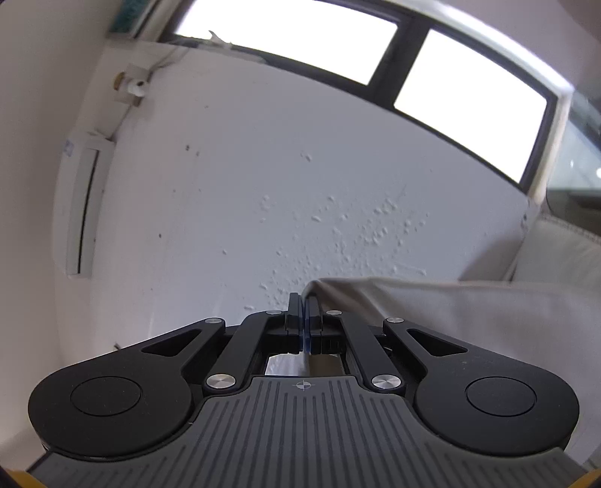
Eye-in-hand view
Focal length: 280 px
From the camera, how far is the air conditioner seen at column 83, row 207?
Approximately 1.084 metres

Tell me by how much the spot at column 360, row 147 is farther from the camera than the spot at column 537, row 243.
Approximately 0.256 metres

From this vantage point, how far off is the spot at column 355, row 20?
Approximately 0.817 metres

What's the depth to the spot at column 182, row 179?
Approximately 1.003 metres

